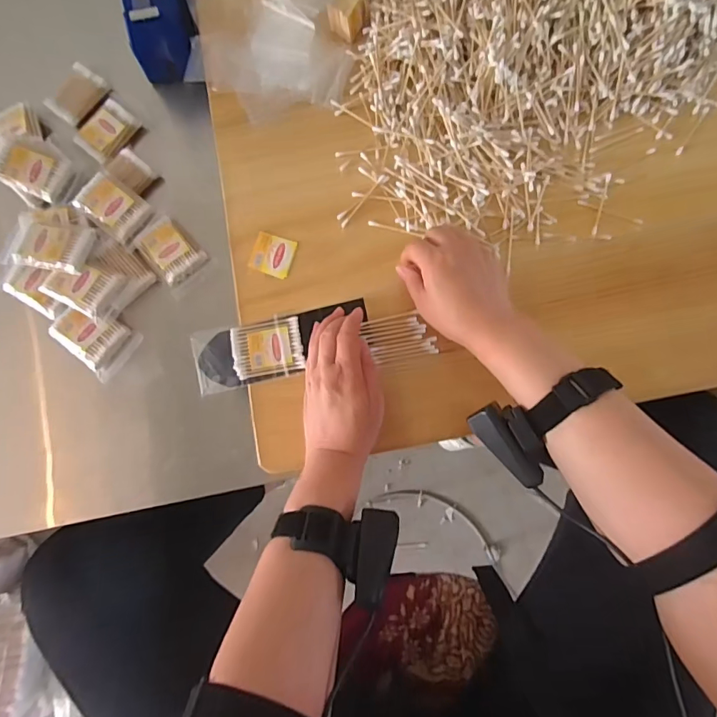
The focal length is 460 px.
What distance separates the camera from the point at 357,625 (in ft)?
1.850

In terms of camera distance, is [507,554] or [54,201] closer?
[54,201]

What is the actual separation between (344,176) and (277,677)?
44.7 centimetres

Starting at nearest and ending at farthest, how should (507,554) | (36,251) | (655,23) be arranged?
(655,23)
(36,251)
(507,554)

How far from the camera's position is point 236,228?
1.631ft

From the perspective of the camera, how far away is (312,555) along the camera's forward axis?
36.3cm

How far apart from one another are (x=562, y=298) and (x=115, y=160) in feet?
1.793

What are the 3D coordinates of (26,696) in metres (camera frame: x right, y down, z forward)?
(-0.568, 0.573, 0.844)

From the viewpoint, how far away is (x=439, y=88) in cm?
48.5

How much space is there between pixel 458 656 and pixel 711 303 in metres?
0.472

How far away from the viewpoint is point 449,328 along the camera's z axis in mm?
408

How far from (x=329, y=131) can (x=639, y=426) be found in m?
0.421

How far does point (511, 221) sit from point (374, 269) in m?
0.157

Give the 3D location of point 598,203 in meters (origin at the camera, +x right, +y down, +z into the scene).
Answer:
(0.262, -0.170, 0.486)

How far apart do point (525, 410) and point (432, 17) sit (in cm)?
42.6

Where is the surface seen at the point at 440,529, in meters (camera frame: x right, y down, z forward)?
(0.162, 0.332, 0.938)

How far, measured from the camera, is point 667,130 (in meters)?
0.492

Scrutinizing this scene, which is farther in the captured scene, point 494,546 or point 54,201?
point 494,546

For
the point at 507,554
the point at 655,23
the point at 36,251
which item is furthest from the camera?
the point at 507,554

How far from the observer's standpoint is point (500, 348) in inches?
15.07

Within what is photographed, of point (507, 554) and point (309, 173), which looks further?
point (507, 554)

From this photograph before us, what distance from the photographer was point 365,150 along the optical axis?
496 millimetres

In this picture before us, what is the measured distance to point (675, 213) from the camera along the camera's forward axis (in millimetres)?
481
